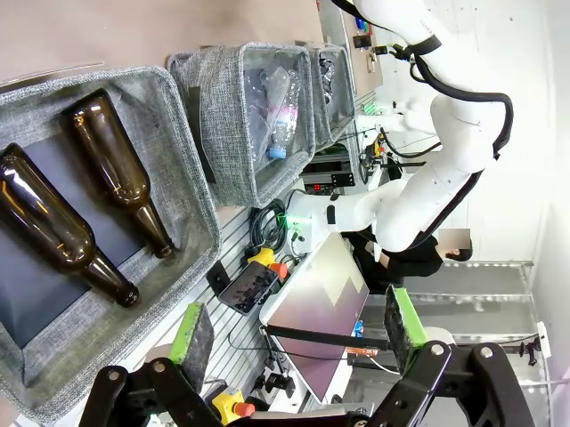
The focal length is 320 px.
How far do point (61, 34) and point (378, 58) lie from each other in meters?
2.666

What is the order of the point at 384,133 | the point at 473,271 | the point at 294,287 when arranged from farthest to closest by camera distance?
the point at 473,271, the point at 384,133, the point at 294,287

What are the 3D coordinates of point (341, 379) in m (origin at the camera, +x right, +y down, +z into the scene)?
(0.243, 0.703, 1.275)

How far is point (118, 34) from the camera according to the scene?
29.9 centimetres

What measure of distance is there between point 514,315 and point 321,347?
3.468 meters

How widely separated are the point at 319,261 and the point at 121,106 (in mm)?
918

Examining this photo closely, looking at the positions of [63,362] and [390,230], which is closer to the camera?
[63,362]

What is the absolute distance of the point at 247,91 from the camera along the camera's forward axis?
1.771 feet

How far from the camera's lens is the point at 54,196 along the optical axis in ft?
0.743

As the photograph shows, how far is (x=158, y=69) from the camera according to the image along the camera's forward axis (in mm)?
281

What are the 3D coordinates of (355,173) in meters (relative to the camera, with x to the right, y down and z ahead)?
(0.470, -0.298, 2.120)

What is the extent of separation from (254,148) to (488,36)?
318.9 centimetres

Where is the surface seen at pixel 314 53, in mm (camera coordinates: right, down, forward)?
(62, -351, 626)

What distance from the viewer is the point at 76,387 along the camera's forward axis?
7.61 inches

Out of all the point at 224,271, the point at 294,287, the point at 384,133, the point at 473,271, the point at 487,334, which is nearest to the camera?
the point at 224,271

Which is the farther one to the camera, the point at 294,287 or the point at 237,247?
the point at 294,287

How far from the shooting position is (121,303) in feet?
1.000

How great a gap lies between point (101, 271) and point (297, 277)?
76.5 centimetres

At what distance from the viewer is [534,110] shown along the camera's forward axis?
98.38 inches

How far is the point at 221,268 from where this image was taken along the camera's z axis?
736mm

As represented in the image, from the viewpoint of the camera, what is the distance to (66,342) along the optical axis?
24.9 centimetres

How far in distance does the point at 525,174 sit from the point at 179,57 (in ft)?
12.527
